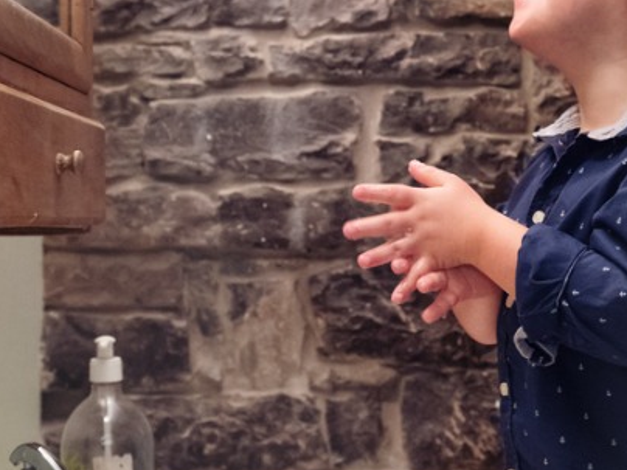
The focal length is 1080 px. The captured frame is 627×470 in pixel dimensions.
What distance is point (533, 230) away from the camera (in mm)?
916

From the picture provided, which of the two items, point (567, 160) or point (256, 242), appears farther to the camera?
point (256, 242)

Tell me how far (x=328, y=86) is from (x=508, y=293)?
1.95 ft

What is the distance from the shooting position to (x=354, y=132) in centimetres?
148

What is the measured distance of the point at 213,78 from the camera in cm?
151

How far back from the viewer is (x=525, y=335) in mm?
959

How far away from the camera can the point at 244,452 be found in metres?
1.51

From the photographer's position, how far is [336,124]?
1.49 metres

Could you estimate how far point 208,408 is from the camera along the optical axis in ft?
4.99

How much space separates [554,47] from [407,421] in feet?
2.04

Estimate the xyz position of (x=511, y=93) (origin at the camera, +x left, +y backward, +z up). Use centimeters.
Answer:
(-27, -146, 19)

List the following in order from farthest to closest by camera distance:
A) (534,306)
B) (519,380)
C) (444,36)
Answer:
(444,36)
(519,380)
(534,306)

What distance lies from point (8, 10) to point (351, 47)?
0.72 meters

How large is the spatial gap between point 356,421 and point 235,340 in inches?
7.9

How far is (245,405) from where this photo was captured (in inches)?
59.5

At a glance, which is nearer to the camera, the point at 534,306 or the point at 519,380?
the point at 534,306

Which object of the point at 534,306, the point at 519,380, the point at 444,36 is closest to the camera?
the point at 534,306

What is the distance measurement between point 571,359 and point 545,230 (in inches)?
6.4

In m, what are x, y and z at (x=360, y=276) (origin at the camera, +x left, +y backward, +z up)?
(-0.07, -1.49, -0.06)

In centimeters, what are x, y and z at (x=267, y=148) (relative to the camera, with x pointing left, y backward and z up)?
(6, -150, 12)

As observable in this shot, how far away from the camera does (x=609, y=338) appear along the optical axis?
872 mm

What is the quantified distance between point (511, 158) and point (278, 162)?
12.6 inches
